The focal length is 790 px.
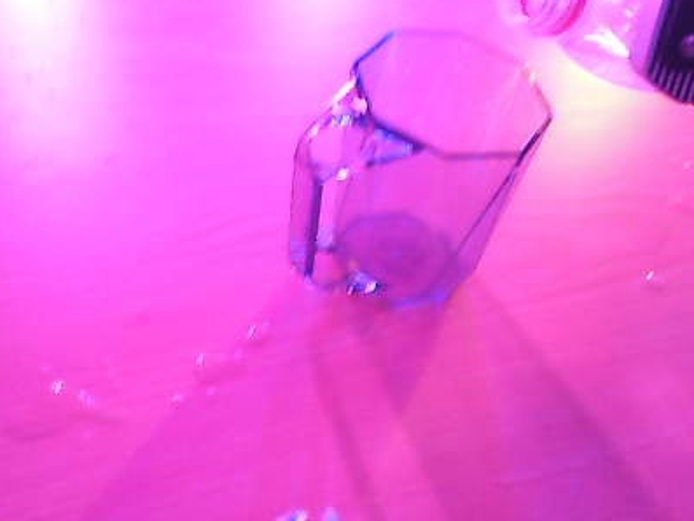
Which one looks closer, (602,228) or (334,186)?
(334,186)

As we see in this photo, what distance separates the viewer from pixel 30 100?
0.410m

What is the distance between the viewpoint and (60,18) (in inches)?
17.98

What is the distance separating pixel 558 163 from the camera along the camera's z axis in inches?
17.84

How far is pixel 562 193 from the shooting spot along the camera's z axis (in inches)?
17.16

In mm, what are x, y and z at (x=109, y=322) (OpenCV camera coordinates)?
(-98, 25, 334)

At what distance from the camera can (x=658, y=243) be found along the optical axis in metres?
0.422

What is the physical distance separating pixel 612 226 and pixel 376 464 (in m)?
0.200

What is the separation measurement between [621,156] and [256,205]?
22.6cm

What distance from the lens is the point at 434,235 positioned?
320 millimetres

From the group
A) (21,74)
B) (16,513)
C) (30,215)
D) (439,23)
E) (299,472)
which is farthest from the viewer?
(439,23)

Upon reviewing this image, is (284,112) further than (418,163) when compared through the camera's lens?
Yes

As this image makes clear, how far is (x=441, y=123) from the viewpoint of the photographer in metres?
0.344

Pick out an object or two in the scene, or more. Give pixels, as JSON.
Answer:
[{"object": "glass mug", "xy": [409, 166]}]

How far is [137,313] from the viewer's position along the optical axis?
0.339 meters

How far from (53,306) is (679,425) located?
0.896 ft

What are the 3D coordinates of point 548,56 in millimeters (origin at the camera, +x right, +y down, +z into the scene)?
(135, -137, 524)

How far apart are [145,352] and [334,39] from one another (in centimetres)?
25.2
